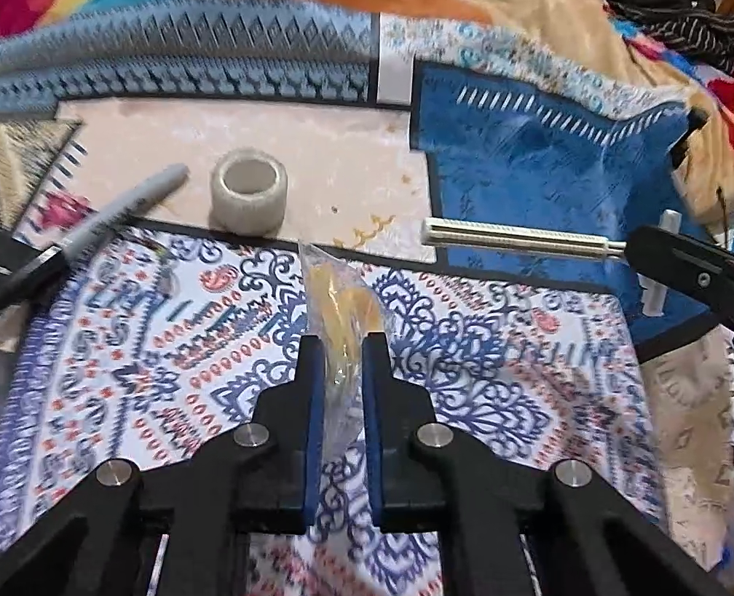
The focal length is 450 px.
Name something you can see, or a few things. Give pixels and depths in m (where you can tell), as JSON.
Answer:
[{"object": "tape roll", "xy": [248, 191], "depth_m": 0.203}, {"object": "patterned cloth", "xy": [199, 349], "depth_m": 0.174}, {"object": "black marker", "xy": [82, 240], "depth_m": 0.169}, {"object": "white comb-like strip", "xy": [519, 234]}]

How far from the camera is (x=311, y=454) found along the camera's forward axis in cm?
8.0

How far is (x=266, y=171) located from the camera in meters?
0.20

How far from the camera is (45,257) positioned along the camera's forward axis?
0.511ft

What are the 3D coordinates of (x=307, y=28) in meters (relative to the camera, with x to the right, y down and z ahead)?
(-0.044, -0.201, 0.290)

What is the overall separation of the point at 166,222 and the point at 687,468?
35.8 cm

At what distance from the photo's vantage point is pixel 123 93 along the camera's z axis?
0.937 feet

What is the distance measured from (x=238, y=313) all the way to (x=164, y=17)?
0.25m

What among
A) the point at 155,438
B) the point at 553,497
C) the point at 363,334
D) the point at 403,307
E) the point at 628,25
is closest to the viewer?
the point at 553,497

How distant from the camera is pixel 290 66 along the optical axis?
298 mm

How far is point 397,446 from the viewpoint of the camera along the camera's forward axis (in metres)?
0.08

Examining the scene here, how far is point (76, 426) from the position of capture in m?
0.14

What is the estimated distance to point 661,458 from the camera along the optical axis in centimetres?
19.2

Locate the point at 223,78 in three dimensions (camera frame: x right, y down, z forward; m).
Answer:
(-0.108, -0.163, 0.295)

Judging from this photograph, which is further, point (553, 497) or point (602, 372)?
point (602, 372)

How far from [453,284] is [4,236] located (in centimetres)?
22.7

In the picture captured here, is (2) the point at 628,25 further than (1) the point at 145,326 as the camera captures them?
Yes

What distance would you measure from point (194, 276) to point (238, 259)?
0.02 m
